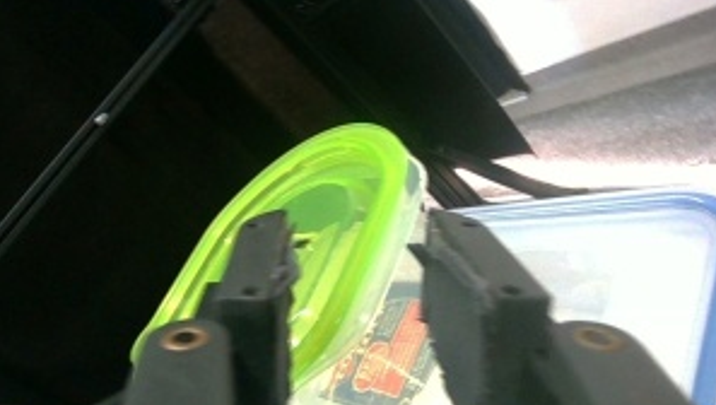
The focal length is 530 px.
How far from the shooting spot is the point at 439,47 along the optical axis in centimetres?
136.1

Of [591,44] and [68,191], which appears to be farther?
[591,44]

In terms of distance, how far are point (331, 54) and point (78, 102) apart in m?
0.621

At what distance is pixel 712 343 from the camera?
12.3 cm

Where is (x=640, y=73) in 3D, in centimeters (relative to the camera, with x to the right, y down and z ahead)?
(79.4, -36.4, 157.0)

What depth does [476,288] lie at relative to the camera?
0.080m

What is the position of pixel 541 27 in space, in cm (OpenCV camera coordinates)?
(55.5, -53.5, 167.9)

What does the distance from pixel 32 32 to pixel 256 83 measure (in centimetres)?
50.6

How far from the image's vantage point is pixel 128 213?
1.154 m

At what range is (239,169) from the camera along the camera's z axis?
131.8 cm

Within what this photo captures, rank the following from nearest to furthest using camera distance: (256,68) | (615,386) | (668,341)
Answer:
(615,386) → (668,341) → (256,68)

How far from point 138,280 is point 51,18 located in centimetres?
59.3

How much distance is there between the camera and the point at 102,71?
111.7 centimetres

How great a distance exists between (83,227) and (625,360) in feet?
3.954

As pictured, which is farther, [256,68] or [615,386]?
[256,68]

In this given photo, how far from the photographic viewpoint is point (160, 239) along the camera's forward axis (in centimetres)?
119.5

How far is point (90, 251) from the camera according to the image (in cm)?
110.0

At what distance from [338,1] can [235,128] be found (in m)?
0.405

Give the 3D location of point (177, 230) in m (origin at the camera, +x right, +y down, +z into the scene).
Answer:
(-0.434, 0.066, 1.219)

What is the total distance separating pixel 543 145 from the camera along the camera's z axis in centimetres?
166.0

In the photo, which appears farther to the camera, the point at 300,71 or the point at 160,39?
the point at 300,71

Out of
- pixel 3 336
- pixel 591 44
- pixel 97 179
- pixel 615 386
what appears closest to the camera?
pixel 615 386

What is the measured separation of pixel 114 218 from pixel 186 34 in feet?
1.469
